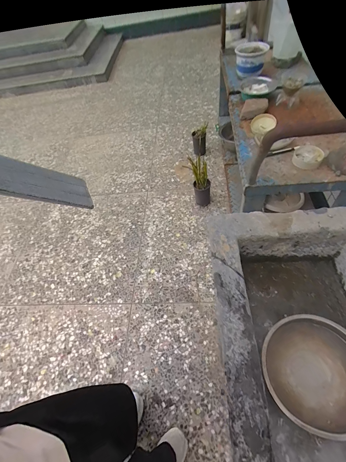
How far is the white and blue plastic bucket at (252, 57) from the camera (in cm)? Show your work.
Edge pixels: (250, 41), (250, 76)
Real span ≈ 17.4 cm
Span in pixels = 76 − 41 = 35 px
Focal length ≈ 230 px
Depth = focal length × real span / span in pixels = 230 × 17.4 / 35 = 114.3 cm
